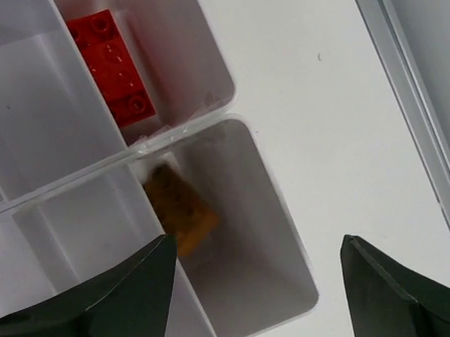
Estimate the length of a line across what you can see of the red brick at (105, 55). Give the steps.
Actual span ≈ 6.3 cm
Edge pixels: (87, 15), (136, 121)
Span in the image = √((136 − 87)² + (121 − 15)²) = 117 px
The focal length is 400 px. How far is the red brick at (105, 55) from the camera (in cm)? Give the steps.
Depth = focal length × actual span ÷ span in the image = 400 × 6.3 ÷ 117 = 21.5 cm
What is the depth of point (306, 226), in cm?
33.1
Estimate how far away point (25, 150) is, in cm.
24.0
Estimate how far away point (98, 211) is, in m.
0.259
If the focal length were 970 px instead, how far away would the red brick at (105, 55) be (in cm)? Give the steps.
Depth = focal length × actual span ÷ span in the image = 970 × 6.3 ÷ 117 = 52.2 cm
